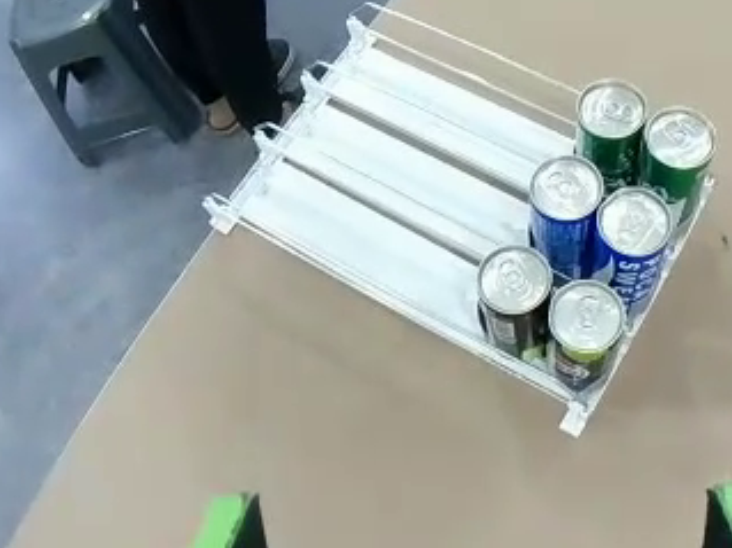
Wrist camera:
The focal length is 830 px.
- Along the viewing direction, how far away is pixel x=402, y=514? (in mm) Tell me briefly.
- I'd estimate 631mm.
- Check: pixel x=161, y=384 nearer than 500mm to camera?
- nope
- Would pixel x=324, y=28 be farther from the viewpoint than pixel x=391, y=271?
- yep
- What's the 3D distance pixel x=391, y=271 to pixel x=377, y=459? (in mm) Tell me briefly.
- About 160mm.
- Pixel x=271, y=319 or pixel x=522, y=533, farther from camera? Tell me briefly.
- Pixel x=271, y=319 is farther.
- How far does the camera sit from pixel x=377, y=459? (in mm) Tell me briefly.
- I'd estimate 652mm.
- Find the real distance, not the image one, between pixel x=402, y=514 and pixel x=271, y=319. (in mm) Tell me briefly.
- Just about 202mm.
